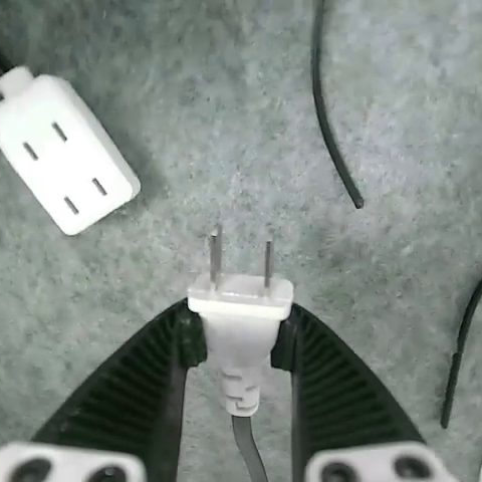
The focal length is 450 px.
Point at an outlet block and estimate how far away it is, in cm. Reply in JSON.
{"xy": [62, 151], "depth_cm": 15.8}
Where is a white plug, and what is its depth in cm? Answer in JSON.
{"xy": [239, 299], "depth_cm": 12.2}
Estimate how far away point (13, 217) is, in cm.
18.0
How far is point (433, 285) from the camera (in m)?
0.212
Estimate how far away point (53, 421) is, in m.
0.082
